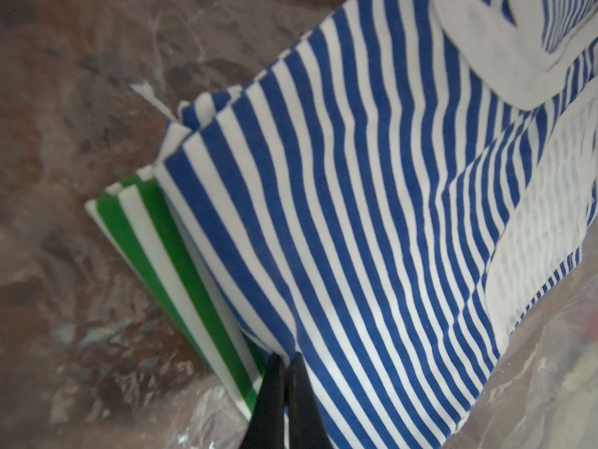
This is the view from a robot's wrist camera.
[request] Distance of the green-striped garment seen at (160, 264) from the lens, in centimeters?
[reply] 7.0 centimeters from the camera.
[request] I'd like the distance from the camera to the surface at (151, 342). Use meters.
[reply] Estimated at 0.077 meters.
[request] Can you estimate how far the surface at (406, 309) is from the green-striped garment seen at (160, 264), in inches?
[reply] I get 4.4 inches.
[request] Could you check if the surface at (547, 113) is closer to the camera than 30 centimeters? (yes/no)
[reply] yes
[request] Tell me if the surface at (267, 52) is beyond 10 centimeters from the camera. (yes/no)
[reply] no
